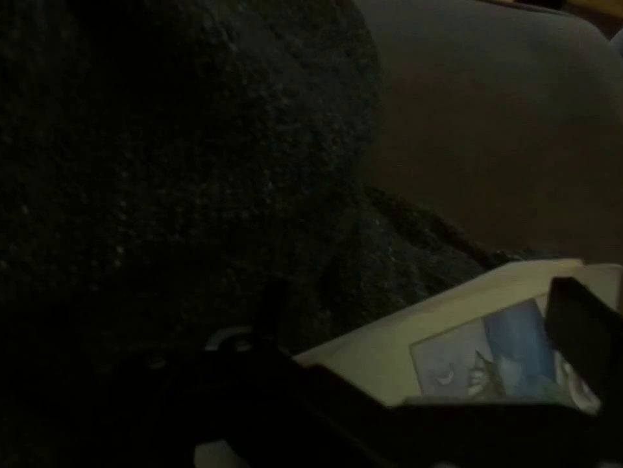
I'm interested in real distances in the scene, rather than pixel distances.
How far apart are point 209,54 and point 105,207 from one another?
52 mm

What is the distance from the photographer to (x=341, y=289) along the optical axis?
20.2 cm

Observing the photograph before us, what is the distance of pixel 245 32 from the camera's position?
5.84 inches

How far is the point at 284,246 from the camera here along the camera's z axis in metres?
0.17

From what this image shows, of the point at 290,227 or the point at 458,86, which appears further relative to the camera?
the point at 458,86

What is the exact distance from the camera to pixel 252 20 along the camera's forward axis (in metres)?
0.16

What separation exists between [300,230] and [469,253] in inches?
4.58

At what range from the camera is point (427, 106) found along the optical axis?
352mm

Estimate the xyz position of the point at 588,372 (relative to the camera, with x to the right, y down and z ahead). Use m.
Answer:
(0.079, 0.039, 0.132)

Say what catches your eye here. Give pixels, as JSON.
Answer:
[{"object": "cream page", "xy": [374, 361]}]

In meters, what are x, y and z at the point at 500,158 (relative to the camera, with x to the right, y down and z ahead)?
(0.142, -0.056, 0.352)

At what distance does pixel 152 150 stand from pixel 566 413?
12.7 centimetres

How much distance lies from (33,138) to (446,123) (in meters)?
0.29

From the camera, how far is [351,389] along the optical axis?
91 mm

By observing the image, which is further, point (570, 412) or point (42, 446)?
point (42, 446)

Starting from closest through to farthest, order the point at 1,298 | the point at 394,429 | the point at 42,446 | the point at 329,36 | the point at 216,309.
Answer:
the point at 394,429 < the point at 1,298 < the point at 42,446 < the point at 216,309 < the point at 329,36

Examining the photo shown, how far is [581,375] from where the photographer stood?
0.14 m

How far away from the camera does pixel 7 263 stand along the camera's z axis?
112 mm
